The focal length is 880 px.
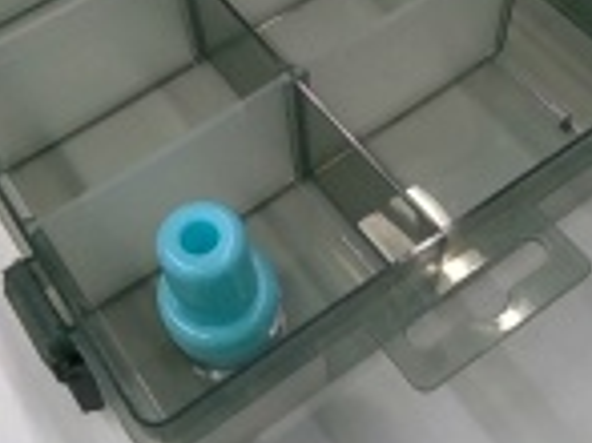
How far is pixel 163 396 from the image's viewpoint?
0.194m

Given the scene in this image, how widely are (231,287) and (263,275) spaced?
1.4 cm

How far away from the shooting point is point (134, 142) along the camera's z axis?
0.747ft

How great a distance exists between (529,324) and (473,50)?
7.1cm

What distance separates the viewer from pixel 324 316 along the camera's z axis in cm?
15.7

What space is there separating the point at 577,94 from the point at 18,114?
0.141m

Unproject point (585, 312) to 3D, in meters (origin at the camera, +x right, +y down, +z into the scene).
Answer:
(0.065, 0.020, 0.199)

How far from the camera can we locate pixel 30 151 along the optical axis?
22.4 cm

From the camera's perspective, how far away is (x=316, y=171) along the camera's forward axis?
0.690 feet

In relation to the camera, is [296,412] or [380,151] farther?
[380,151]

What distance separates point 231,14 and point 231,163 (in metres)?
0.034

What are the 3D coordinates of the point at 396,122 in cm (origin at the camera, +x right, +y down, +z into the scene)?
(2.6, -2.6, 22.5)

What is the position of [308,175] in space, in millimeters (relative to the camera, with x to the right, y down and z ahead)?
(3, -12, 215)

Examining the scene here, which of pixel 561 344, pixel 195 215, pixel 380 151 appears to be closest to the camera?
pixel 195 215

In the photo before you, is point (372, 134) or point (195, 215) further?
point (372, 134)

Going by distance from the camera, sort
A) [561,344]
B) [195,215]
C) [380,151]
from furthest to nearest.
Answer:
[380,151] → [561,344] → [195,215]

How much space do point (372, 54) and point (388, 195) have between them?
0.038m

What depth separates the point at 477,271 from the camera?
166mm

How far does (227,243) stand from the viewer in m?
0.168

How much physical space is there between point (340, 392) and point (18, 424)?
7.1 centimetres

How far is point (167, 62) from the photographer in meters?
0.230

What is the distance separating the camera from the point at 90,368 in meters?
0.169
